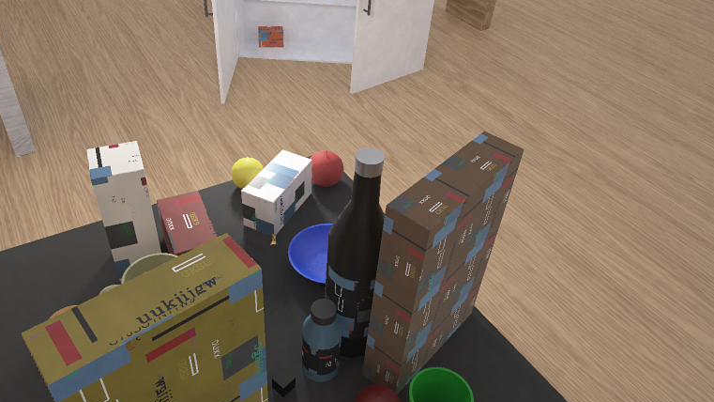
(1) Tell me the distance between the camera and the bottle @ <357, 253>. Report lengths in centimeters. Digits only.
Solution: 63.2
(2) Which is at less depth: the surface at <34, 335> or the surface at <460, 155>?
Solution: surface at <34, 335>
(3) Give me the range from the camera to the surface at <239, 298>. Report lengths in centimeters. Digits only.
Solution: 49.4
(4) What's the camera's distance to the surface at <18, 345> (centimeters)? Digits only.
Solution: 72.7
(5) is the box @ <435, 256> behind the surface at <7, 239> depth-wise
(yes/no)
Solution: No.
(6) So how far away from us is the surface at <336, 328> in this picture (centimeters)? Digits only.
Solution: 67.6
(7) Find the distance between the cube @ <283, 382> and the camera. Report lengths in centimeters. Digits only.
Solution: 69.5
